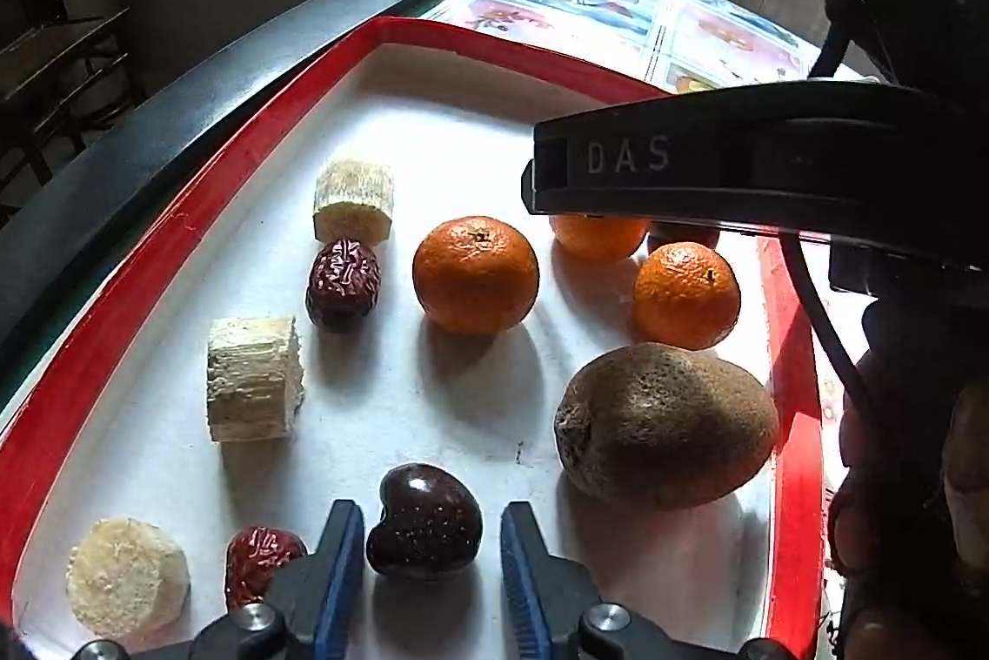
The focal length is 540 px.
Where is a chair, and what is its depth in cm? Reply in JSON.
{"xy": [30, 77], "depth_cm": 73.1}
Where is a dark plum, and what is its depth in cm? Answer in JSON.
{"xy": [427, 522], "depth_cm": 10.9}
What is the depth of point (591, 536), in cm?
13.3
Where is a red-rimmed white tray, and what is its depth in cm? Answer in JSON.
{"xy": [56, 390], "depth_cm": 11.6}
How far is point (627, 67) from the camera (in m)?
0.281
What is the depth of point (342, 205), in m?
0.154
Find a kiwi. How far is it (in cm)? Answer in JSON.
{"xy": [666, 427], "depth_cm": 10.6}
